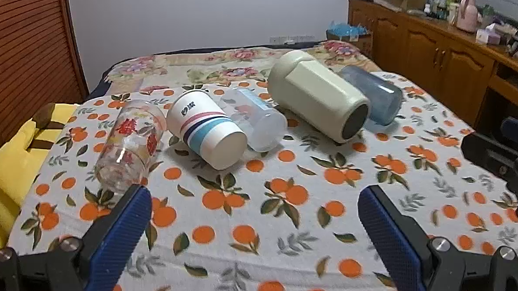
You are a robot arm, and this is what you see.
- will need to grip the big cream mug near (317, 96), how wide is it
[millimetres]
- roughly 77 millimetres
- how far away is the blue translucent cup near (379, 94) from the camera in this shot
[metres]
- 0.360 metres.
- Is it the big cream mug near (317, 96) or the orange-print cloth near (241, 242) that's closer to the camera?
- The orange-print cloth is the nearer one.
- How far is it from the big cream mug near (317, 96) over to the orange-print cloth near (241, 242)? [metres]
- I'd say 0.199 metres.
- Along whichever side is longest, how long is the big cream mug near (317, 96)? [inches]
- That's around 5.9 inches.
